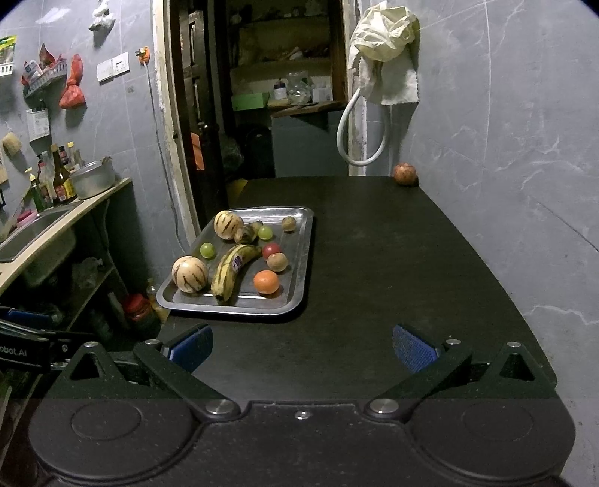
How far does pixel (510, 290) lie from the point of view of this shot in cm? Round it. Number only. 33
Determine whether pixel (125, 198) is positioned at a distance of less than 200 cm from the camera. yes
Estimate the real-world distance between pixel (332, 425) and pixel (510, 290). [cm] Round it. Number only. 42
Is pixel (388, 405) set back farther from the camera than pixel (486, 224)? no
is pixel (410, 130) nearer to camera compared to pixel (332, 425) no
